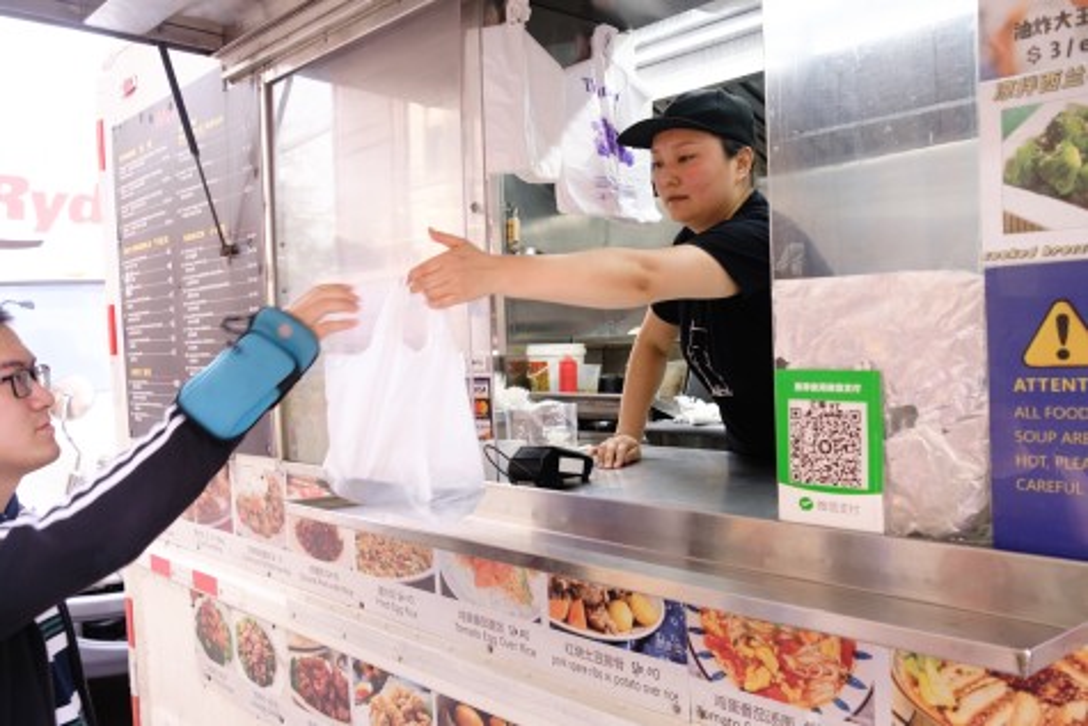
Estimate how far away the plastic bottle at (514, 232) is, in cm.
226.8
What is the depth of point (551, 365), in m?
3.158
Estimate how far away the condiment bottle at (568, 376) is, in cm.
339.3
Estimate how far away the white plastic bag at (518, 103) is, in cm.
201.4
